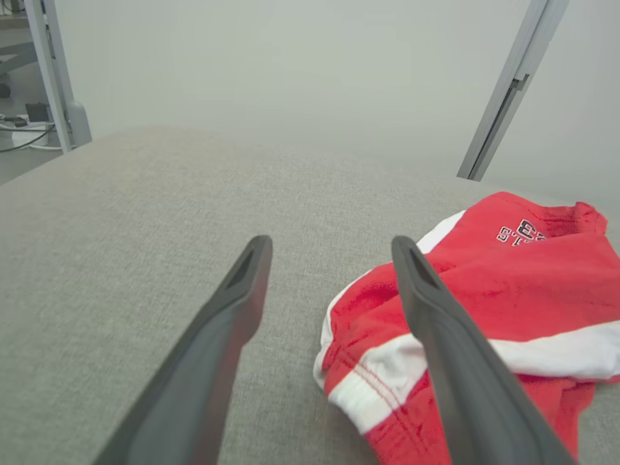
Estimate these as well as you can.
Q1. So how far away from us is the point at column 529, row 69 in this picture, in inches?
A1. About 23.4 in.

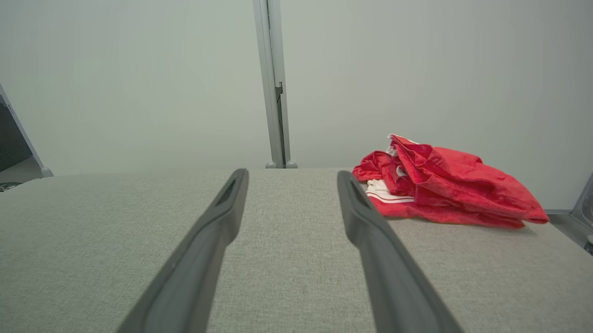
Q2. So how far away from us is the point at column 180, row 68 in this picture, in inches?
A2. About 26.4 in.

